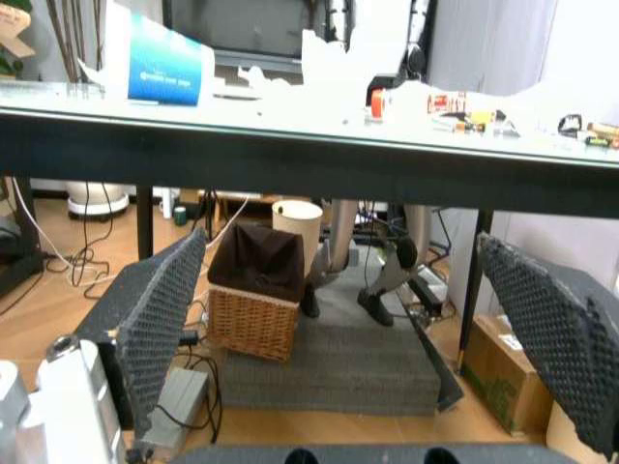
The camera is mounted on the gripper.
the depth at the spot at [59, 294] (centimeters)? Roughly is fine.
151 centimeters

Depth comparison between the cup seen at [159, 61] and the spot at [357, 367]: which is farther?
the spot at [357, 367]

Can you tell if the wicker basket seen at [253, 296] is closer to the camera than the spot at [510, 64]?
yes

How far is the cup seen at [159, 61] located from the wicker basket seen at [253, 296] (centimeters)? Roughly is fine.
73 centimeters

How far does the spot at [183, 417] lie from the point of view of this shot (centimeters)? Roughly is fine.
97 centimeters

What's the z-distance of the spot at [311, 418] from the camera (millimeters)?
1078 millimeters

